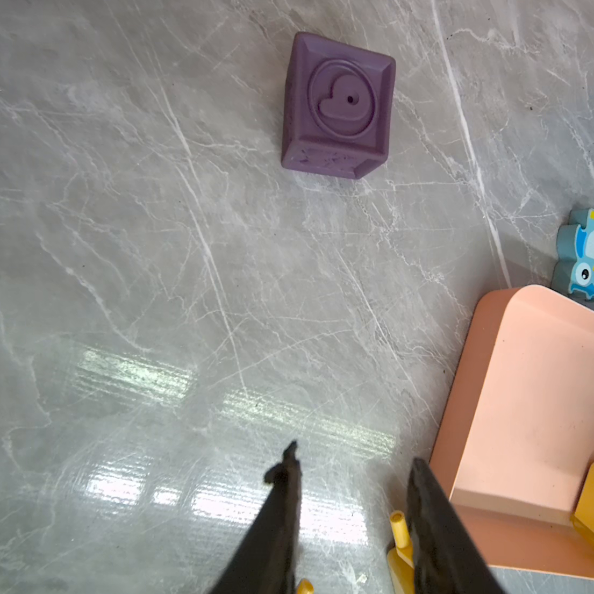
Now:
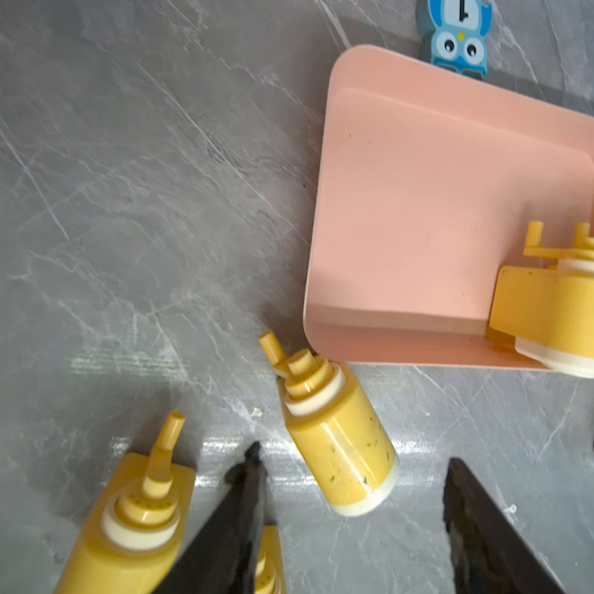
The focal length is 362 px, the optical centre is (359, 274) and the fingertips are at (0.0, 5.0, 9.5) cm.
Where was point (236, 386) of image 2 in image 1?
[351, 551]
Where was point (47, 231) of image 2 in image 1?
[233, 391]
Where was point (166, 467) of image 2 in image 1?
out of view
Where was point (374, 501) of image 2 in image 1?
out of view
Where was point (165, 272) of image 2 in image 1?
[317, 437]
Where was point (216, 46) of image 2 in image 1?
[401, 245]
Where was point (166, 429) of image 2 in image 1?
out of view
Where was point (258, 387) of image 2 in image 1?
[369, 554]
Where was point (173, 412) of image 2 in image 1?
[299, 576]
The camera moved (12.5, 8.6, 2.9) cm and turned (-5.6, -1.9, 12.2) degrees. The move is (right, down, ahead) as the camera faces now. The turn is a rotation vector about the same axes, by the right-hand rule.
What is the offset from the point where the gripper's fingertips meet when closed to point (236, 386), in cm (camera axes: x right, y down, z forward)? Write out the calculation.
In image 1: (351, 551)
Lens distortion: small
With the camera's turn undone = (351, 551) rotated by (5.6, 1.9, -12.2) degrees = (414, 494)
Disparity in x = 414 - 236 = 178 px
Pixels from centre = 414 - 359 = 55 px
Depth = (focal length · move right - pixels from centre · move ahead) / disparity = (362 · 12.5 - 55 · 2.9) / 178 = (4525 - 159.5) / 178 = 4365.5 / 178 = 24.5 cm
Right of the camera ≈ -8.3 cm
Down from the camera ≈ 7.1 cm
From the fingertips = (right, down, depth) - fingertips = (-8.3, 7.1, 24.5) - (0.0, 5.0, 9.5) = (-8.3, 2.1, 15.0) cm
Is that point where the fingertips would close? no
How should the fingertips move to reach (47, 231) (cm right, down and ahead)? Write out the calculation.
In image 1: (233, 391)
Lens distortion: small
With the camera's turn undone = (233, 391) rotated by (5.6, 1.9, -12.2) degrees = (272, 374)
Disparity in x = 272 - 47 = 225 px
Pixels from centre = 272 - 359 = -87 px
Depth = (focal length · move right - pixels from centre · move ahead) / disparity = (362 · 12.5 - (-87) · 2.9) / 225 = (4525 - (-252.3)) / 225 = 4777.3 / 225 = 21.2 cm
Right of the camera ≈ -18.3 cm
Down from the camera ≈ -2.3 cm
From the fingertips = (right, down, depth) - fingertips = (-18.3, -2.3, 21.2) - (0.0, 5.0, 9.5) = (-18.3, -7.3, 11.7) cm
Is that point where the fingertips would close? no
